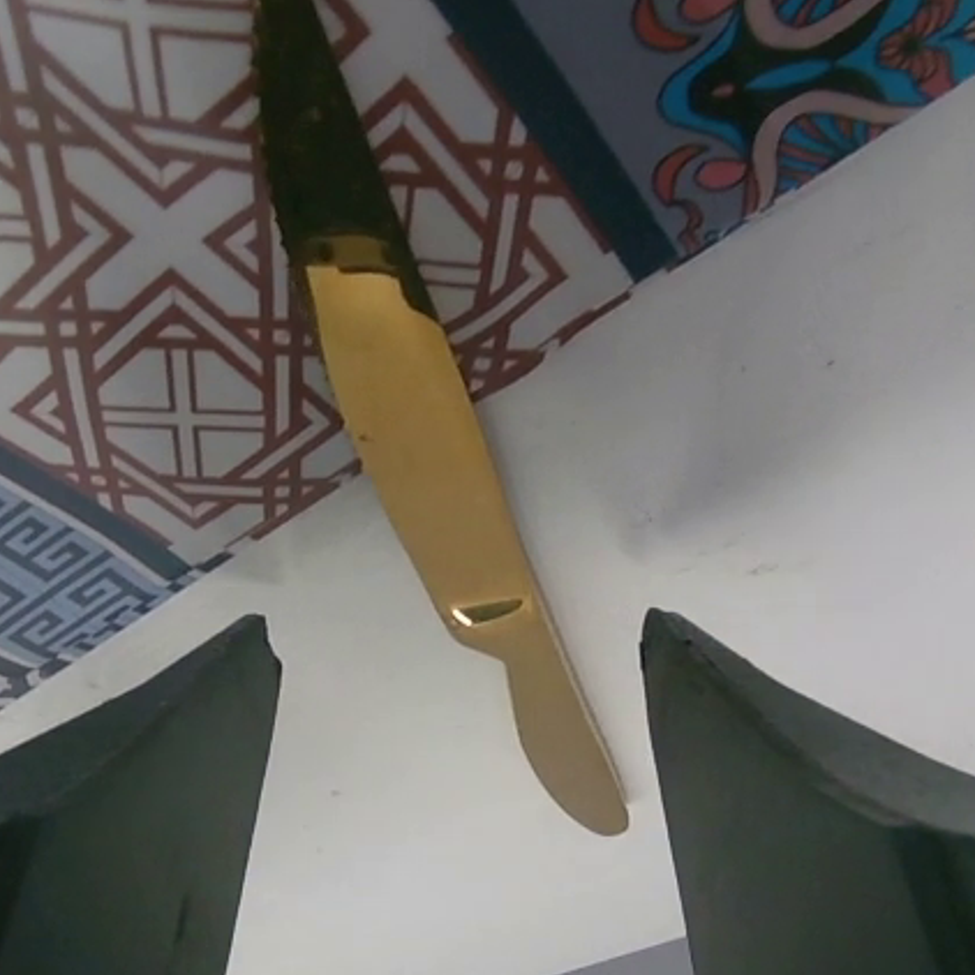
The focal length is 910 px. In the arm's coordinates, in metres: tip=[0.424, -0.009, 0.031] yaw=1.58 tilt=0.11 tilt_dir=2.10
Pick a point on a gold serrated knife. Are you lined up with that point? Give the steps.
Gold serrated knife: at (410, 419)
Where the gripper would land: (453, 588)
Gap right in the image ≈ -0.006 m
Gap up in the image ≈ 0.039 m
Image right, in the arm's axes = (cos(yaw), sin(yaw)) = (cos(1.58), sin(1.58)) = (-0.009, 1.000)
Image up, in the arm's axes = (-sin(yaw), cos(yaw)) = (-1.000, -0.009)
Move = gap right × image right + gap up × image up = -0.006 × (-0.009, 1.000) + 0.039 × (-1.000, -0.009) = (-0.039, -0.006) m
Goal = tip + move = (0.424, -0.009) + (-0.039, -0.006) = (0.385, -0.015) m
Distance to move = √((-0.039)² + (-0.006)²) = 0.039 m
Lined up (within 0.02 m)? 0.039 ≥ 0.02, so no
